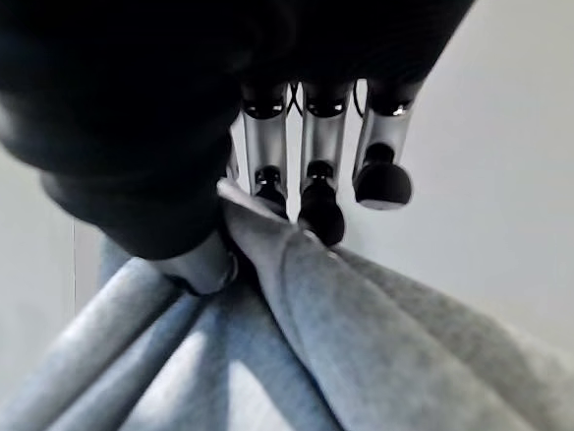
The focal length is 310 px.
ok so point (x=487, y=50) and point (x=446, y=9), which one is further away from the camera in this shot point (x=487, y=50)
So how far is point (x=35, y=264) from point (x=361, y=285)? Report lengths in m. 0.666
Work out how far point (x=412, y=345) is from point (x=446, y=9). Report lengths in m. 0.069
